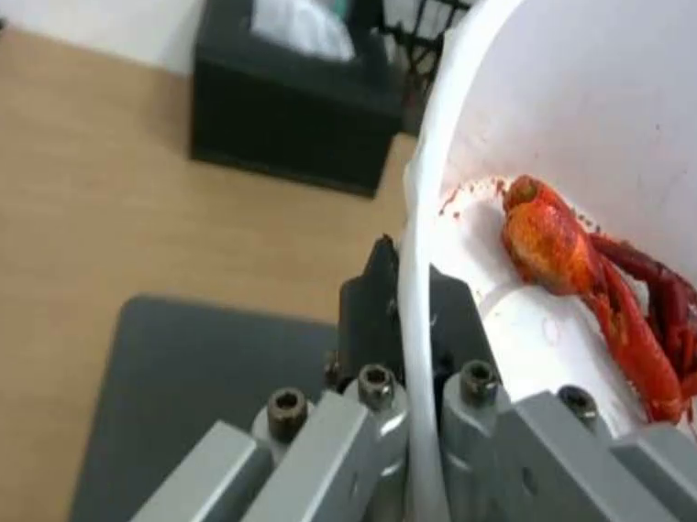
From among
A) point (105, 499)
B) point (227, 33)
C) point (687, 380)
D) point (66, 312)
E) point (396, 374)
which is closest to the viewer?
point (396, 374)

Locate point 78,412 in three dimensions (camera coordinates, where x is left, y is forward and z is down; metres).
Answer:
(0.187, 0.308, 0.079)

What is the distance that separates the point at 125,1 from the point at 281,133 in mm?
217

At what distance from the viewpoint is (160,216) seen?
0.43 meters

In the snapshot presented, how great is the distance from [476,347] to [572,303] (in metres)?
0.11

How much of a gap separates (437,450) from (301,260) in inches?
14.17

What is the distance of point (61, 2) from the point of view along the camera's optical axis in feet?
1.63

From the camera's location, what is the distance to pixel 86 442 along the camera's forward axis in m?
0.30

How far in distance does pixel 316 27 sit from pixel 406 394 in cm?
47.0

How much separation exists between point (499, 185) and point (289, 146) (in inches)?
12.27

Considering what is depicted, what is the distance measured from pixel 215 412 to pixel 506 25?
0.917 feet

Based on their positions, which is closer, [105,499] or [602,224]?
[602,224]

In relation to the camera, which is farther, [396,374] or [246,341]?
[246,341]

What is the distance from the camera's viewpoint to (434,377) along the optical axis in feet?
0.35

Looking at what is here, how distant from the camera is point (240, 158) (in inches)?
19.14

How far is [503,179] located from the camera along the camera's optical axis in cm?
21.4

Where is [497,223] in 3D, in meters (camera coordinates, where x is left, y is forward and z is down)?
(-0.069, 0.205, -0.013)

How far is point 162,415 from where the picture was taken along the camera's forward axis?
323 millimetres

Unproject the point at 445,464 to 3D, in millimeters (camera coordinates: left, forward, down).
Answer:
(-22, 99, 34)

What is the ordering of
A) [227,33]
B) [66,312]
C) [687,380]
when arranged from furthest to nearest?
[227,33]
[66,312]
[687,380]

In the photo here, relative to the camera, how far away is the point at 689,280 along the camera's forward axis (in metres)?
0.21

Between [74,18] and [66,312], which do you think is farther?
[74,18]

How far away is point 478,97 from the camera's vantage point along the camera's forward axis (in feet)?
0.58
